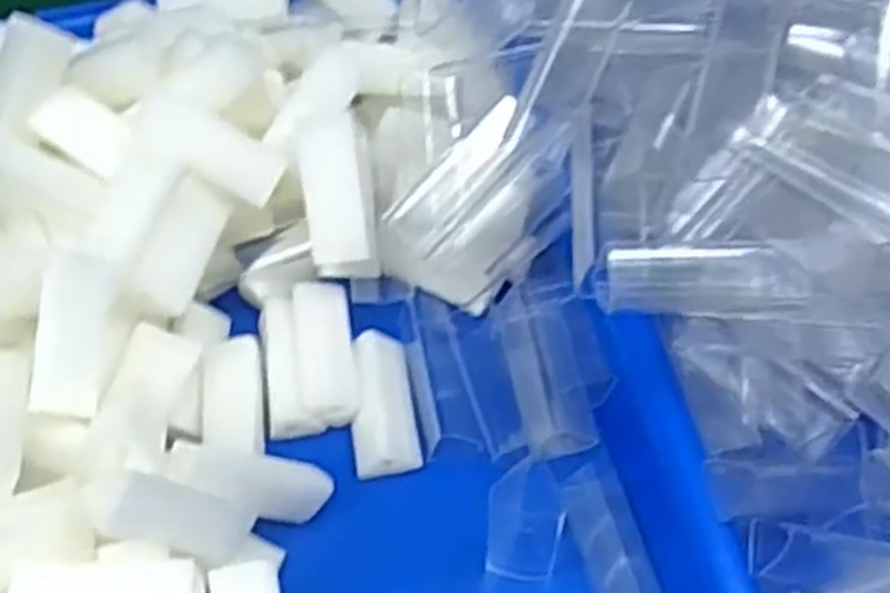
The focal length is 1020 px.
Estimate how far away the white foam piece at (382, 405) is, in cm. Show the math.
Edges: (372, 330), (391, 476)
Real size: about 4.8 cm
Size in the image = sqrt((391 - 372)^2 + (476 - 330)^2) = 147 px
Distance from the camera = focal length * real size / size in the image = 1020 * 4.8 / 147 = 33.3 cm
